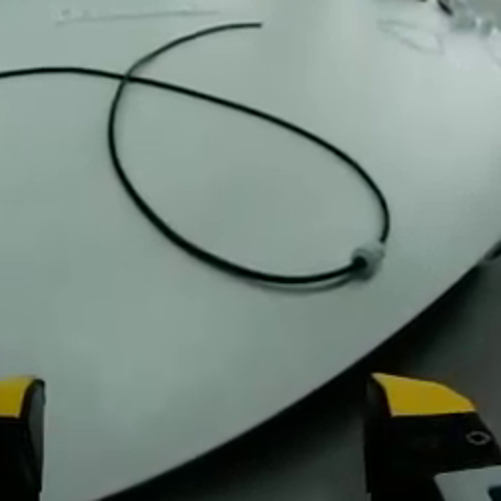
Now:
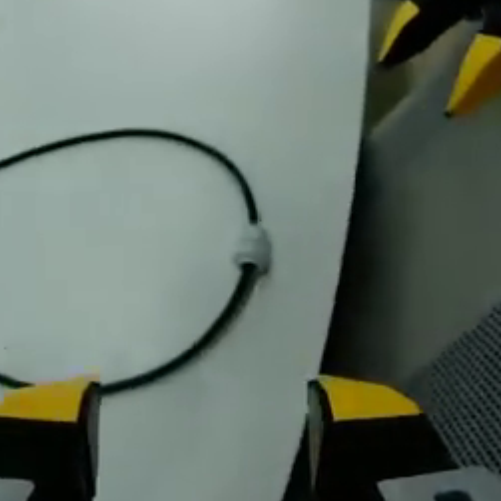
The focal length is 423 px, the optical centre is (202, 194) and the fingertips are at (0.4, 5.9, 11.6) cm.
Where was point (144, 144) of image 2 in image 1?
[335, 160]
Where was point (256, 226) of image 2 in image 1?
[381, 244]
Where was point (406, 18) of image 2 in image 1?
out of view
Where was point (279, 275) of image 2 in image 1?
[375, 284]
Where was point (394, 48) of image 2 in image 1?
out of view
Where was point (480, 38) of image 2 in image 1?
out of view
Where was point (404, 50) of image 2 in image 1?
out of view
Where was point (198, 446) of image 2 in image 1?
[249, 335]
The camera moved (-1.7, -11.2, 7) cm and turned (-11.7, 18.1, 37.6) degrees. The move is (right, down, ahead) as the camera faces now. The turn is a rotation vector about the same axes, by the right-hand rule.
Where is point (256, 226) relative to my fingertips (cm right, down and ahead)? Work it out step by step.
Same point in image 1: (381, 244)
Lens distortion: significant, but it mostly cancels in the depth
Without the rotation = (381, 244) rotated by (11.7, -18.1, -37.6) degrees = (215, 90)
Shift in y = 90 - 226 = -136 px
Pixels from centre = 90 - 194 = -104 px
Depth = (focal length × move down - pixels from centre × move ahead) / shift = (423 × (-11.2) - (-104) × 7) / (-136) = (-4737.6 - (-728)) / (-136) = -4009.6 / (-136) = 29.5 cm
Right of the camera = (x - centre x) × depth / focal length = (256 - 202) × 29.5 / 423 = 3.8 cm
Down from the camera = (y - centre y) × depth / focal length = (226 - 194) × 29.5 / 423 = 2.2 cm
Offset = (right, down, depth) - fingertips = (3.8, 2.2, 29.5) - (0.4, 5.9, 11.6) = (3.4, -3.7, 17.9) cm
Between the fingers? no
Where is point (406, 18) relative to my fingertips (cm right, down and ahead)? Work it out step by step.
Same point in image 1: out of view, so can't triangulate
Estimated depth ≈ 23.0 cm
Right of the camera ≈ 13.0 cm
Down from the camera ≈ -11.2 cm
Offset = (right, down, depth) - fingertips = (13.0, -11.2, 23.0) - (0.4, 5.9, 11.6) = (12.6, -17.1, 11.4) cm
Between the fingers? no
